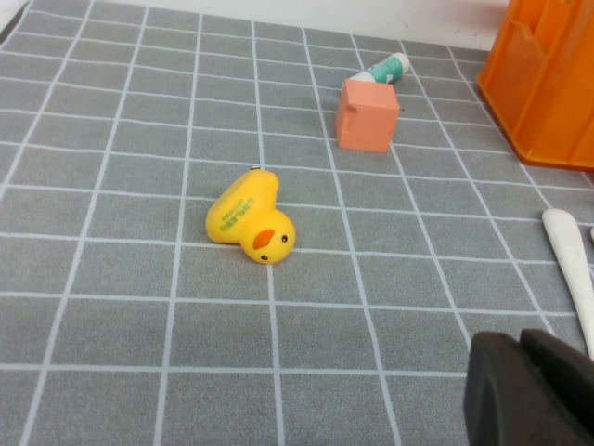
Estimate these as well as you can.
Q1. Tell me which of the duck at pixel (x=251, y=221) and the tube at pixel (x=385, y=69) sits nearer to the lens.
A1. the duck

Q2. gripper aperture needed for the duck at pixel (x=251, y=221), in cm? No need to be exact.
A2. roughly 4 cm

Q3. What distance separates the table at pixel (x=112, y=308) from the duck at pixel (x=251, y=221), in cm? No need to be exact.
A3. roughly 8 cm

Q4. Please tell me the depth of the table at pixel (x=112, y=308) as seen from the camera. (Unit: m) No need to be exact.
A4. roughly 0.26 m

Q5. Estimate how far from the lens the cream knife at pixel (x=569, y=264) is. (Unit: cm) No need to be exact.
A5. roughly 33 cm

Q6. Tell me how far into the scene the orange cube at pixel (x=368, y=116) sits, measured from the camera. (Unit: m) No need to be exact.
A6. roughly 0.37 m

